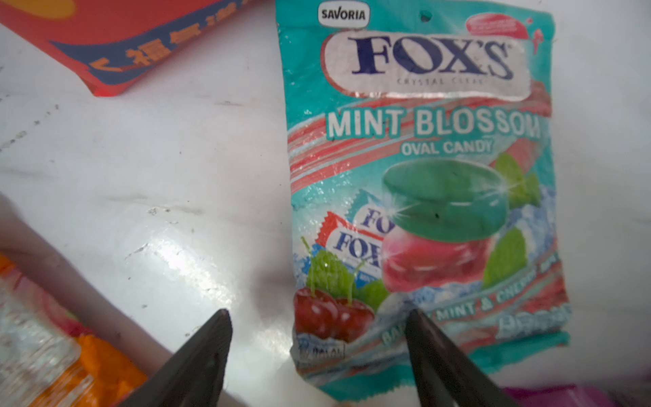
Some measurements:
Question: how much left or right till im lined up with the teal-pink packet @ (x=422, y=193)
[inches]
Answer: right by 1.6 in

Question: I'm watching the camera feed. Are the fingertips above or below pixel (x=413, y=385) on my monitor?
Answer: above

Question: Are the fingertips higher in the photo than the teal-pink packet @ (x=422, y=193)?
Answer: no

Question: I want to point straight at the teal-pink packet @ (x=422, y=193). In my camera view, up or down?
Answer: up

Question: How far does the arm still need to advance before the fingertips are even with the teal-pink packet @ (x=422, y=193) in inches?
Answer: 0.7 in

